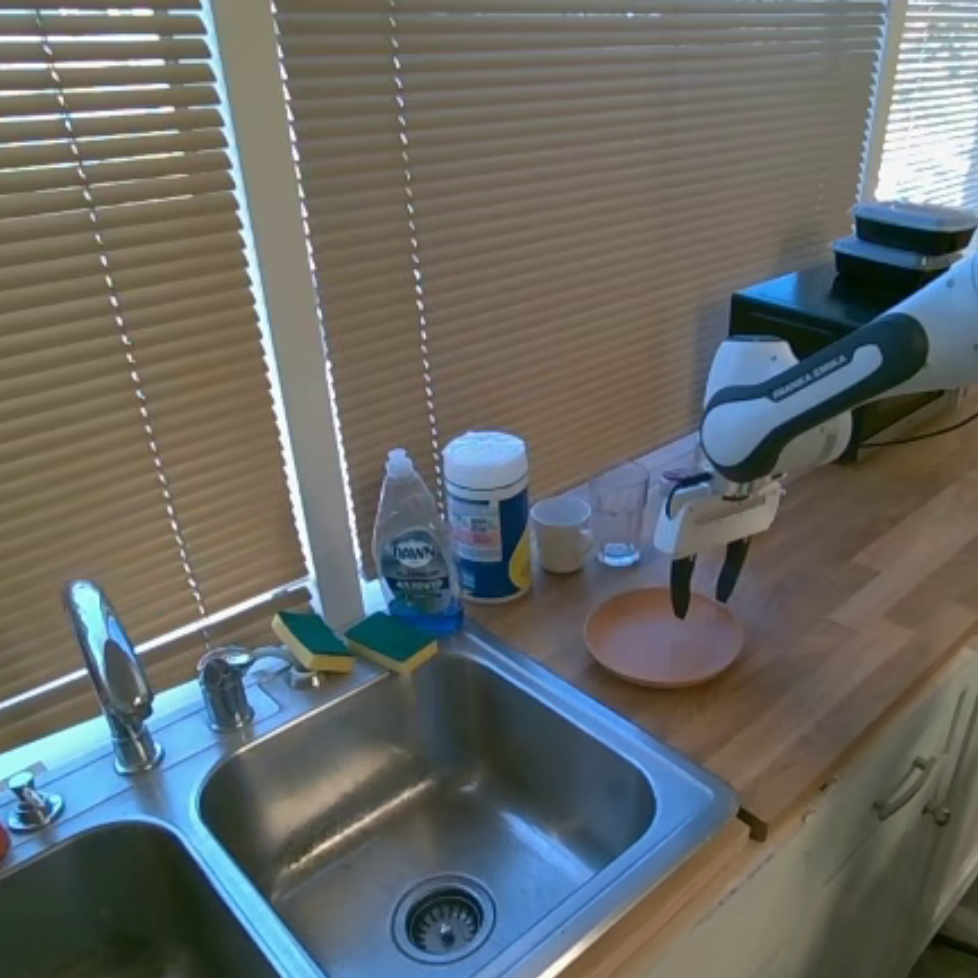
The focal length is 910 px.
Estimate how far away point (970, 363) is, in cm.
78.8
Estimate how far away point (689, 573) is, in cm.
110.2
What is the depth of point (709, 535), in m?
1.087
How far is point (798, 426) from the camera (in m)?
0.868
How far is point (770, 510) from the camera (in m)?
1.159
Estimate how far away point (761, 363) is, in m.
0.997
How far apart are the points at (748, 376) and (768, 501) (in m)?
0.203
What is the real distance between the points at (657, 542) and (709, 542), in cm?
7.1
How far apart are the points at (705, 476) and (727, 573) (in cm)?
17.3
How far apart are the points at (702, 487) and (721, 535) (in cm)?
7.3
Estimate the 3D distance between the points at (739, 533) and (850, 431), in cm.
20.7
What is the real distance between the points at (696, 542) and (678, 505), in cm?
5.9
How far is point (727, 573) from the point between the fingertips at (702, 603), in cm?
5.1
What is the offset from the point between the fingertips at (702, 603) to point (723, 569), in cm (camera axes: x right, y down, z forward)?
2.9, -4.3, 1.4
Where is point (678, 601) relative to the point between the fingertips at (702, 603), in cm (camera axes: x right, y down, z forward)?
-3.7, -0.5, -3.9
